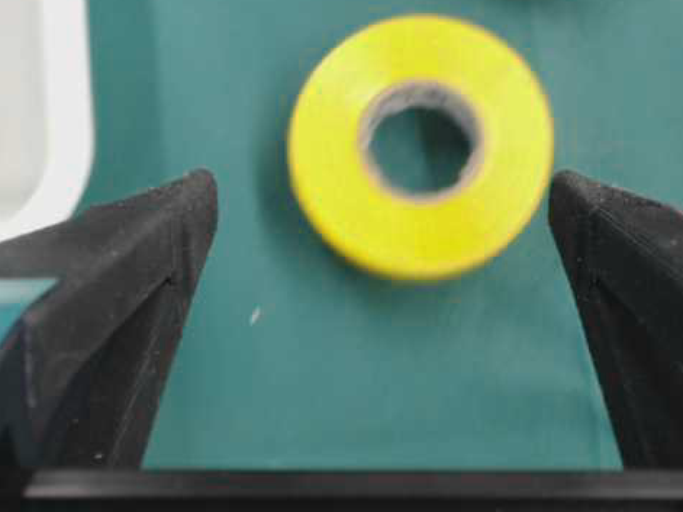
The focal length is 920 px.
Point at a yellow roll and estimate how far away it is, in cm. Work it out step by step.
Pixel: (450, 65)
Edges: (326, 240), (513, 53)
Apparent size = sqrt((513 - 326)**2 + (240 - 53)**2) = 264 px
Actual size ~ 7.7 cm
Distance from the camera = focal length * actual size / apparent size = 920 * 7.7 / 264 = 26.8 cm
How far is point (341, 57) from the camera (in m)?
0.27
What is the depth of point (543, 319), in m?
0.26
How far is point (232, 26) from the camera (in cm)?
28.8
